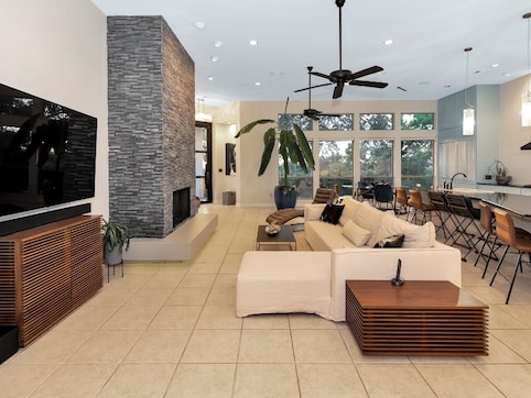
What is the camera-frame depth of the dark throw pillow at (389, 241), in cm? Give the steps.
Opposite edges: (374, 244), (403, 244)
Actual size parallel to the image plane ≈ 26.8 cm
Size in pixels = 403 − 374 = 29 px
Focal length ≈ 310 px
Distance from the camera = focal length × actual size ÷ size in pixels = 310 × 26.8 ÷ 29 = 286.5 cm
